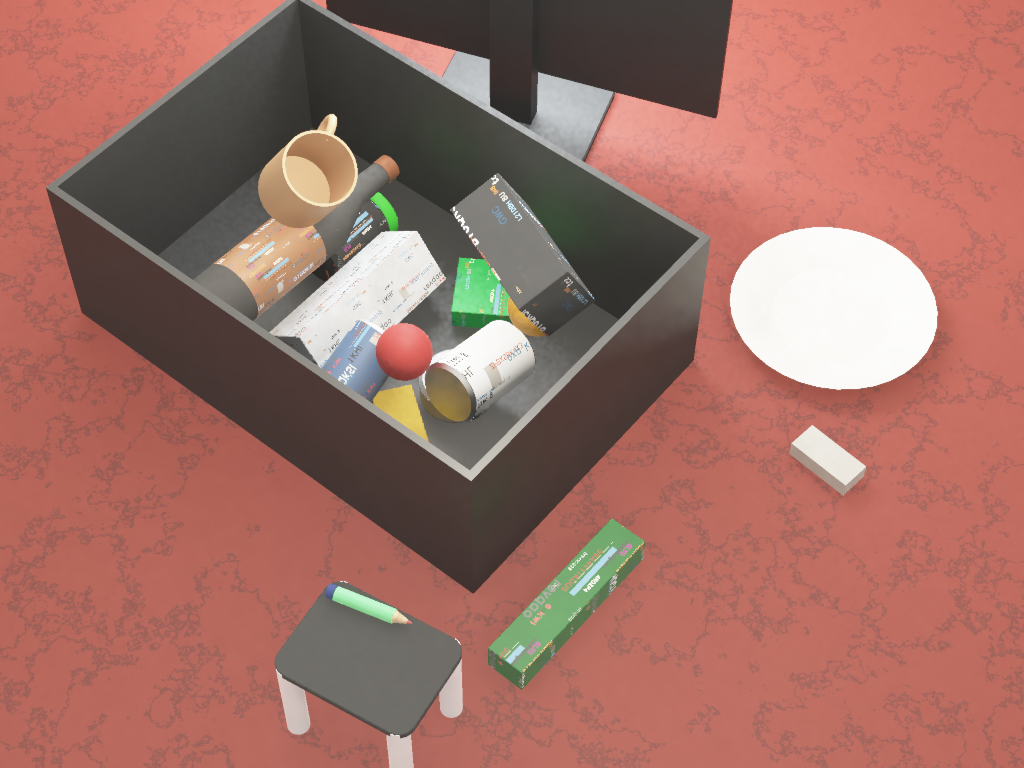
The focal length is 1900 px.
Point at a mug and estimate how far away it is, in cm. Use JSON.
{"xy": [308, 177], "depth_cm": 212.4}
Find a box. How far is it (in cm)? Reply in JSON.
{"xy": [522, 255], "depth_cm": 197.0}
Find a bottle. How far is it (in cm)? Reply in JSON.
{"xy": [289, 249], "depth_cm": 209.8}
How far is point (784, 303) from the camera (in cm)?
224.7
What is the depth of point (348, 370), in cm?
206.3
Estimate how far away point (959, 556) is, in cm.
204.9
